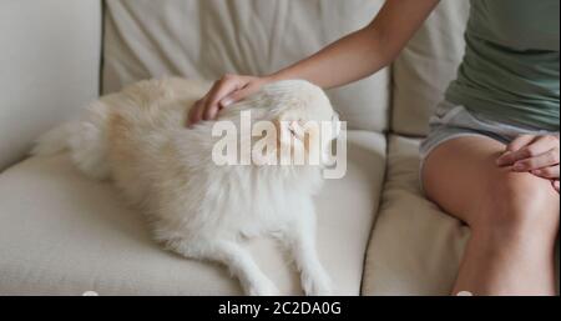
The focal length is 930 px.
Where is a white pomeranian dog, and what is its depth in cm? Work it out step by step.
Position in the image: (207, 186)
Edge pixels: (65, 124), (314, 214)
Span in pixels = √((314 − 65)² + (214 − 124)²) = 265 px
Real span ≈ 43.0 cm
Distance = focal length × real span ÷ span in pixels = 930 × 43.0 ÷ 265 = 150.9 cm
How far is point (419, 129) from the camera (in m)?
1.959
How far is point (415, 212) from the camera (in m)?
1.637
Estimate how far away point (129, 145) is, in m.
1.639
